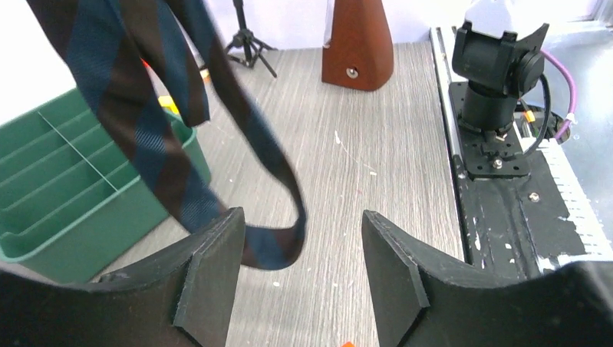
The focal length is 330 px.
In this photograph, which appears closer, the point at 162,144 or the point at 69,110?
the point at 162,144

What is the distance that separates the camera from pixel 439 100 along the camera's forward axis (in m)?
0.520

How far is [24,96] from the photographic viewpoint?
613 millimetres

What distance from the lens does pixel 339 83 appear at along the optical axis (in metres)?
0.581

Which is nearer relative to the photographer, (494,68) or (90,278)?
(494,68)

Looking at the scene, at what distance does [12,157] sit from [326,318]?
49.0cm

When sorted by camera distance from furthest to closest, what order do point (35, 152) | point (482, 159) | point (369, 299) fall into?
point (35, 152), point (482, 159), point (369, 299)

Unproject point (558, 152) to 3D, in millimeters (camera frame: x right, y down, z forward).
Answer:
(316, -26, 411)

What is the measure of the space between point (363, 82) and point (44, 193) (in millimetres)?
483

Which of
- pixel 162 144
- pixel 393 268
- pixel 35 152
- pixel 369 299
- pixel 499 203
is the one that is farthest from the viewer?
pixel 35 152

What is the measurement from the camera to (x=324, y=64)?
575 mm

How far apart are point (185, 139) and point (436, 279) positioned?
17.00 inches

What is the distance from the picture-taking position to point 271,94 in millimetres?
599

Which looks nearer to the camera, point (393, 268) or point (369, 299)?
point (393, 268)

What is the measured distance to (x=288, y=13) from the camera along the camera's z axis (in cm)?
69.8

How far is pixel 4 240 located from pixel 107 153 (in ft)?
0.506

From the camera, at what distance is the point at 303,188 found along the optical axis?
436 mm

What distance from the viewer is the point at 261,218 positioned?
16.23 inches

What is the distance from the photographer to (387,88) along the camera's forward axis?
56.2 cm

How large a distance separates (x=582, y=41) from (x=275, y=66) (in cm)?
54.8

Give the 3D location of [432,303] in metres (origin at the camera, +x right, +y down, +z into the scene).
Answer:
(0.026, 0.026, 0.067)

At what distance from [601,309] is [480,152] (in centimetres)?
43.4

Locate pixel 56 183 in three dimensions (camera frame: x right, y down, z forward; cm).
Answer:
(-32.0, 1.2, 42.2)
